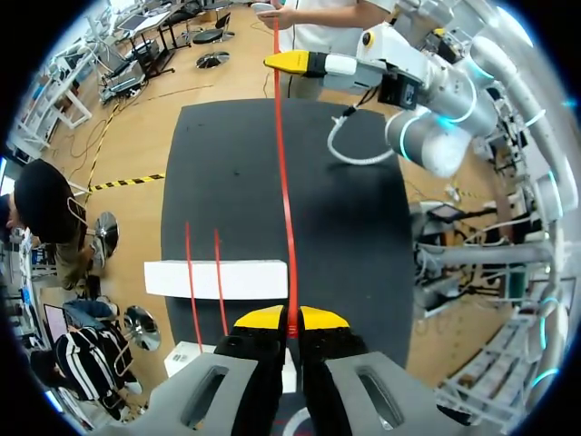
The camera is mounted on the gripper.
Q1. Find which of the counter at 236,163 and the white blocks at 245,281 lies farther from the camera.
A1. counter

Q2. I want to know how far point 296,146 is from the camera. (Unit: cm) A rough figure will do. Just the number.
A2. 48

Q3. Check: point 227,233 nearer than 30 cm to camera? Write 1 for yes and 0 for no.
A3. 0

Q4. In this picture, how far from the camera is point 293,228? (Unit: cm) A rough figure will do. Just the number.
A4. 45

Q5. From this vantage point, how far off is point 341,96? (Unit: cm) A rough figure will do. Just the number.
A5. 148

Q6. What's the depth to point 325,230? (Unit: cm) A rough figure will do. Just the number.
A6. 46

